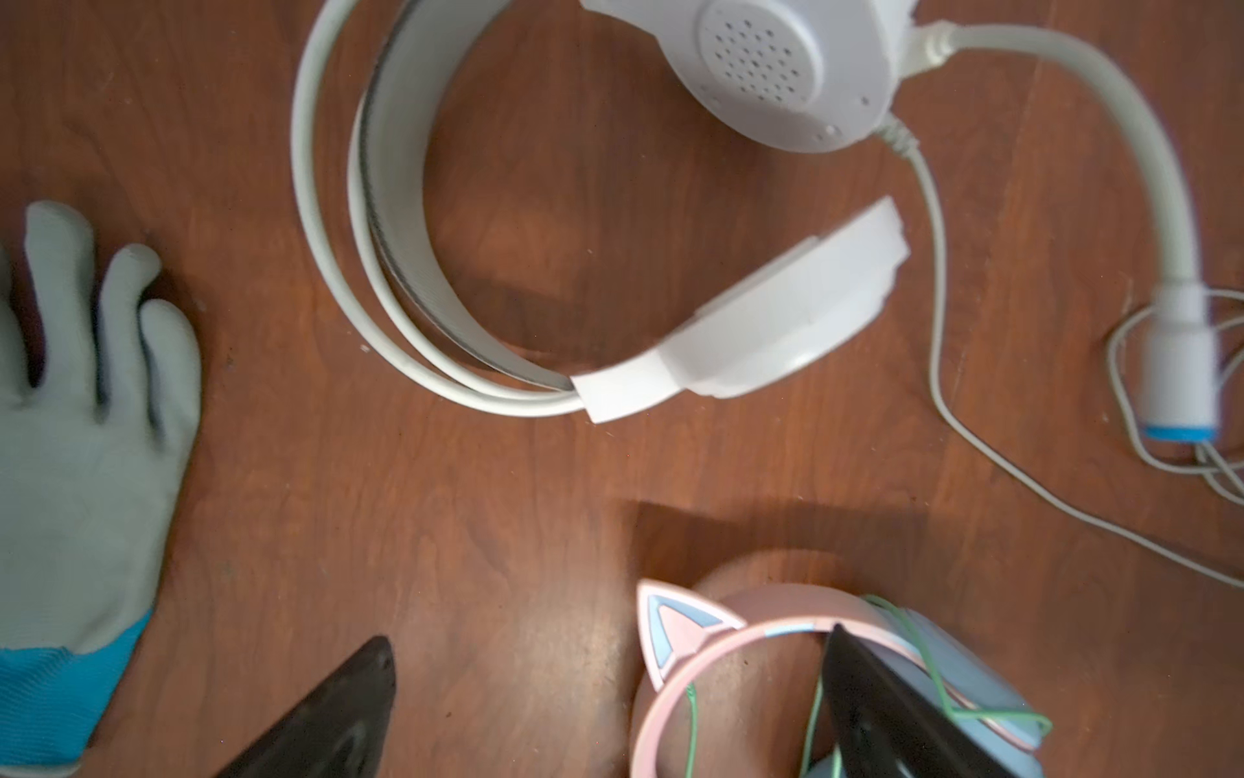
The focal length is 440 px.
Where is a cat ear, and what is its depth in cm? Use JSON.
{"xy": [680, 620], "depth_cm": 20.4}
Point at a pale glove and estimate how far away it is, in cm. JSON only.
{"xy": [97, 433], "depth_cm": 18.5}
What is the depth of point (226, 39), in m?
0.195
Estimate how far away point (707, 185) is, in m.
0.223
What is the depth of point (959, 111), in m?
0.234
